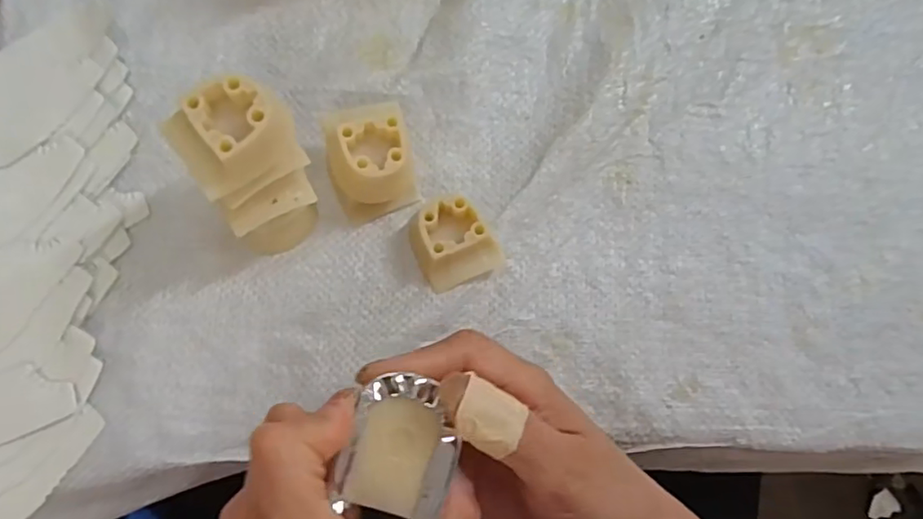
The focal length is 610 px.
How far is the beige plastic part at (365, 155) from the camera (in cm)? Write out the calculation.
Opposite edges: (359, 108), (380, 217)
Physical span ≈ 5.3 cm
Span in pixels = sqrt((380 - 359)^2 + (217 - 108)^2) = 111 px
Depth = focal length * physical span / span in pixels = 610 * 5.3 / 111 = 29.1 cm
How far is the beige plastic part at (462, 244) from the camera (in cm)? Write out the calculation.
Opposite edges: (433, 200), (467, 283)
Physical span ≈ 4.4 cm
Span in pixels = sqrt((467 - 433)^2 + (283 - 200)^2) = 90 px
Depth = focal length * physical span / span in pixels = 610 * 4.4 / 90 = 29.8 cm
